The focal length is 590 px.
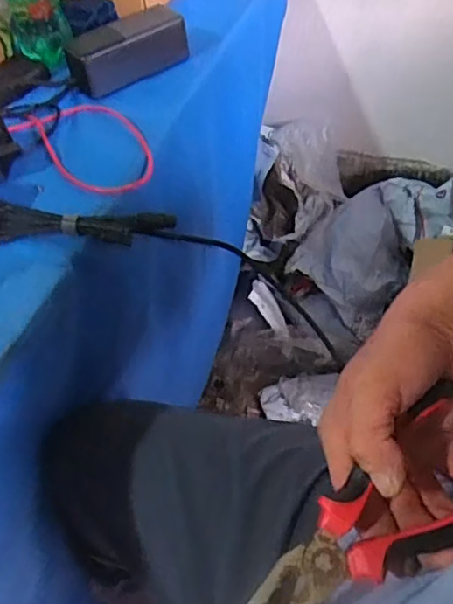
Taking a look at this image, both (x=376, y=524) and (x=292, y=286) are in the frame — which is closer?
(x=376, y=524)

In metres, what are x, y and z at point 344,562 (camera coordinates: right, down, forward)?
(0.060, 0.132, 0.301)

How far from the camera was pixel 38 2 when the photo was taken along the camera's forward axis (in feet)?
2.154

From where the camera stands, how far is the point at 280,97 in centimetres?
100.8

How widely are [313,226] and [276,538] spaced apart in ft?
2.220

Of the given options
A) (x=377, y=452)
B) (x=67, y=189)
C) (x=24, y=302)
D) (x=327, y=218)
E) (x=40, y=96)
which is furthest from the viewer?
(x=327, y=218)

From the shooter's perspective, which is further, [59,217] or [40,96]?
[40,96]

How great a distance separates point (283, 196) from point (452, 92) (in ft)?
1.035

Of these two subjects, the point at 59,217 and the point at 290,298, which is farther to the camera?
the point at 290,298

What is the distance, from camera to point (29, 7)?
66.2 centimetres

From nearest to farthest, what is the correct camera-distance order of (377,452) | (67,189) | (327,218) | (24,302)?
(377,452) → (24,302) → (67,189) → (327,218)

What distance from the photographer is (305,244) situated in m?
1.007

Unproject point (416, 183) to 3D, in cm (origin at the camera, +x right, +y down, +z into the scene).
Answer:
(32.7, -20.5, 101.8)

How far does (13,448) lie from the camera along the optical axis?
19.03 inches

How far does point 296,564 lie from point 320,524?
0.023 metres

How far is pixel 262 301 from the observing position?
1010 mm

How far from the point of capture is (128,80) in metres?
0.644

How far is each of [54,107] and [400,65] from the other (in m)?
0.591

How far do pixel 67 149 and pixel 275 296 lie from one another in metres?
0.504

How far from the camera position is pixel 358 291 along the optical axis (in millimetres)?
1037

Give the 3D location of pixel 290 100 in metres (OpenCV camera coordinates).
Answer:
(0.110, -0.347, 1.014)

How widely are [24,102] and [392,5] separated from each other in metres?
0.579

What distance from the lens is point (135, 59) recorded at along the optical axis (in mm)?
631
